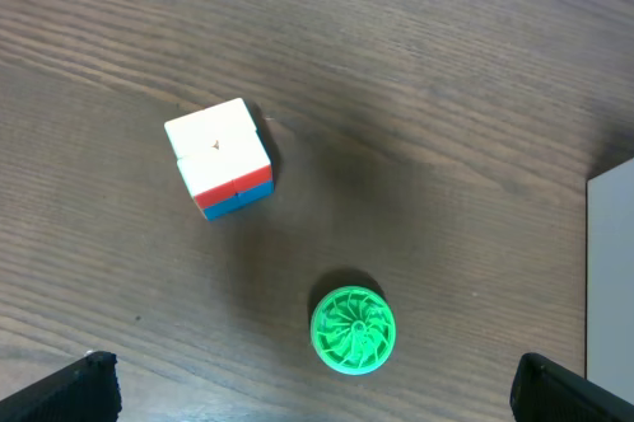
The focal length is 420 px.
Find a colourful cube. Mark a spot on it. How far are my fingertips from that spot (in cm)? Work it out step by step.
Where the fingertips would meet: pixel (306, 375), depth ≈ 9.5 cm
Colourful cube: pixel (223, 160), depth ≈ 23.7 cm
Forward = object depth − fingertip depth = 23.7 − 9.5 = 14.2 cm
Right of the fingertips ≈ -4.9 cm
Down from the fingertips ≈ -7.3 cm
Straight-line distance = √(forward² + right² + down²) = √(14.2² + (-4.9)² + (-7.3)²) = 16.7 cm
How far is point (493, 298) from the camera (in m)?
0.286
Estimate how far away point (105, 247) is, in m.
0.269
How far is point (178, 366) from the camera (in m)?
0.255
